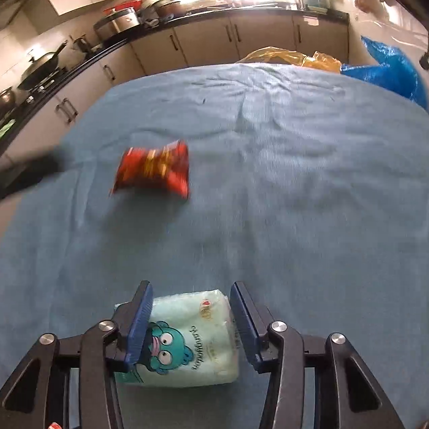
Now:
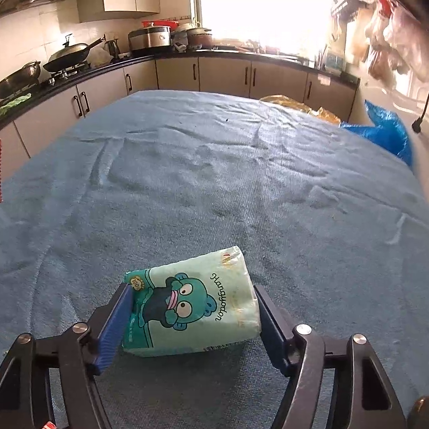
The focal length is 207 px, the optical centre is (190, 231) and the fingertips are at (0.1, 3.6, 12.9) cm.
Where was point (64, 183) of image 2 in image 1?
[51, 230]
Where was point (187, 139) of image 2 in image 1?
[160, 141]
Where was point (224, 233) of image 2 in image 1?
[205, 273]
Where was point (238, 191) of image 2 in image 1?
[220, 209]
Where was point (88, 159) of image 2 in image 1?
[66, 196]
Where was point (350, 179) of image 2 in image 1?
[365, 149]
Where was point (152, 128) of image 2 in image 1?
[124, 136]
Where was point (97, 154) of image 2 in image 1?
[73, 186]
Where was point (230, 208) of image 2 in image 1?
[210, 238]
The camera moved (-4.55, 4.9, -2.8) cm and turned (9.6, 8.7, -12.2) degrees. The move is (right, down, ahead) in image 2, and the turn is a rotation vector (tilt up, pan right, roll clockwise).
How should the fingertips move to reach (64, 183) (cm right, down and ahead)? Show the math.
Match in image 1: (51, 230)
Lens distortion: too large to triangulate
Depth by eye ~ 21.0 cm
Right of the camera ~ -15.1 cm
Down from the camera ~ -5.7 cm
From the fingertips = (right, down, depth) - fingertips = (-15.1, -5.7, 21.0) - (0.1, 3.6, 12.9) = (-15.2, -9.3, 8.1) cm
Would the fingertips close on that exact spot? no
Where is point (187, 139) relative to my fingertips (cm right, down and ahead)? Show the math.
Match in image 1: (160, 141)
Lens distortion: small
Corrected for the turn = (160, 141) rotated by (-9.6, -8.7, 12.2) degrees = (146, 170)
Disparity in x = 146 - 187 = -41 px
Pixels from centre = 146 - 190 = -44 px
Depth = (focal length * move right - pixels from centre * move ahead) / disparity = (207 * (-4.55) - (-44) * (-2.8)) / (-41) = (-941.85 - 123.2) / (-41) = -1065.05 / (-41) = 26.0 cm
Right of the camera ~ -0.4 cm
Down from the camera ~ -12.4 cm
From the fingertips = (right, down, depth) - fingertips = (-0.4, -12.4, 26.0) - (0.1, 3.6, 12.9) = (-0.5, -16.0, 13.1) cm
Would the fingertips close on that exact spot? no
